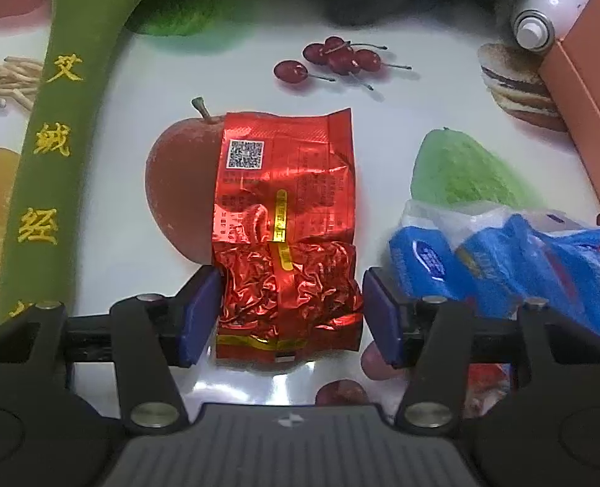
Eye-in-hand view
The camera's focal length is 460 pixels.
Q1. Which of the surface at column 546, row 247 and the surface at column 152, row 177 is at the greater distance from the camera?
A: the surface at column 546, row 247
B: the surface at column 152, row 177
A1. B: the surface at column 152, row 177

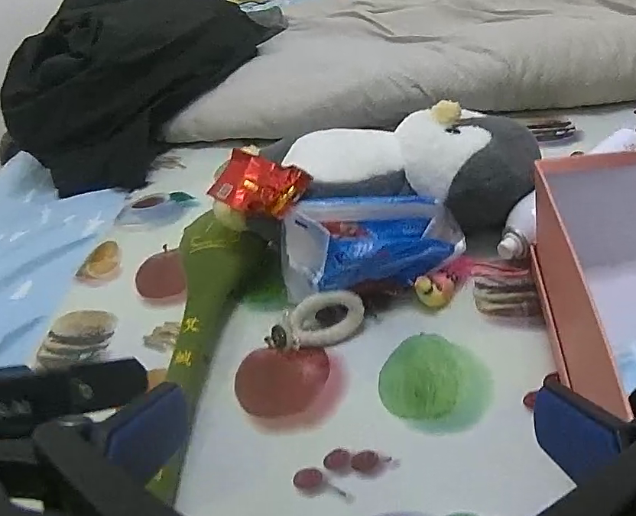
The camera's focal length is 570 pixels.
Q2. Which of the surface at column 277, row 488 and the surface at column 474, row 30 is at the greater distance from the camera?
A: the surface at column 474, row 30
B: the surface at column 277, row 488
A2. A: the surface at column 474, row 30

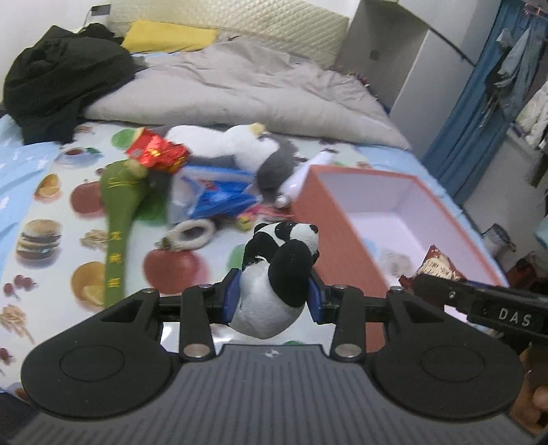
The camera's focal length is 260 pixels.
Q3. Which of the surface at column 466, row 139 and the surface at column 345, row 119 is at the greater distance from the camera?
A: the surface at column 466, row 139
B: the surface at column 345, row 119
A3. A: the surface at column 466, row 139

